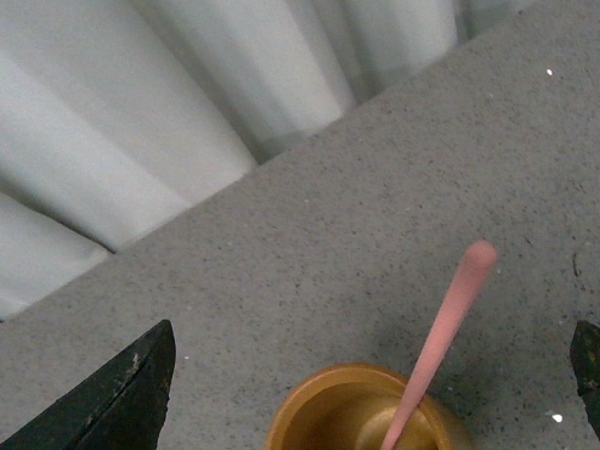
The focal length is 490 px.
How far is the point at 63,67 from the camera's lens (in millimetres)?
310

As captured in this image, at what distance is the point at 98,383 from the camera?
79 millimetres

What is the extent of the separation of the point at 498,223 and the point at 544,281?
0.053 meters

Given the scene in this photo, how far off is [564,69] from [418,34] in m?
0.127

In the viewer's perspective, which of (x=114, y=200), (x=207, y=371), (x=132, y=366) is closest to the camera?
(x=132, y=366)

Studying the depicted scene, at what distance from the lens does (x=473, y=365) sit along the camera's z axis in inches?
12.40

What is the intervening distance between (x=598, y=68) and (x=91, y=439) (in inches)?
16.98

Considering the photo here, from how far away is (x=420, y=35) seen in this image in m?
0.430

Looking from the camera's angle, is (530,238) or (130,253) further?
(130,253)

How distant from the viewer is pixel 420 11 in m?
0.407

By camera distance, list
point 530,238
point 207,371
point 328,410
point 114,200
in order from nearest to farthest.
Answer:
point 328,410
point 530,238
point 207,371
point 114,200

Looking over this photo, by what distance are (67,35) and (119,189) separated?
0.521 feet

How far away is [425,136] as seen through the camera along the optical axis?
1.327ft

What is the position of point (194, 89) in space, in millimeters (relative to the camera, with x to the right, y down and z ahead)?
(-84, -109, 392)

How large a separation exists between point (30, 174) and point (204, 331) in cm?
19.0

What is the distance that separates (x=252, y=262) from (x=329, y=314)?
87 mm

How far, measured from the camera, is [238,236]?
0.432m

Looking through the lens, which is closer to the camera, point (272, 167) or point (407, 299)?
point (407, 299)

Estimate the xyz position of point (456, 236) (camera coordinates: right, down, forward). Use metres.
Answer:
(0.117, 0.009, 0.357)

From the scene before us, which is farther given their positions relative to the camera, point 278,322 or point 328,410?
point 278,322

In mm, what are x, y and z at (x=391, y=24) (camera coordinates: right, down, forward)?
(82, -179, 428)

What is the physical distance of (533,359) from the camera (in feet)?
0.994

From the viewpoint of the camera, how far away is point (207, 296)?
418 millimetres
